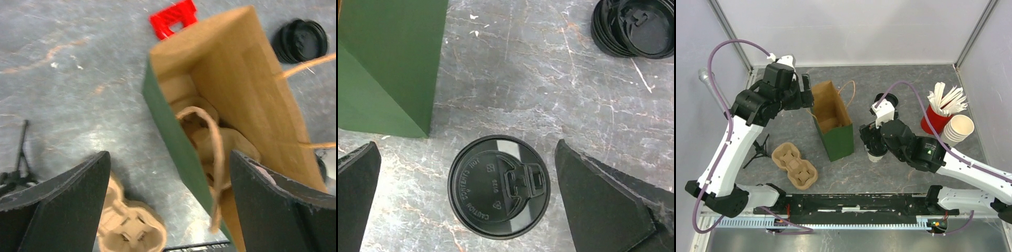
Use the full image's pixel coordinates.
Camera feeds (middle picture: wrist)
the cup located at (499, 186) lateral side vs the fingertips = right
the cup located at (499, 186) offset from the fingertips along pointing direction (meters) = 0.04
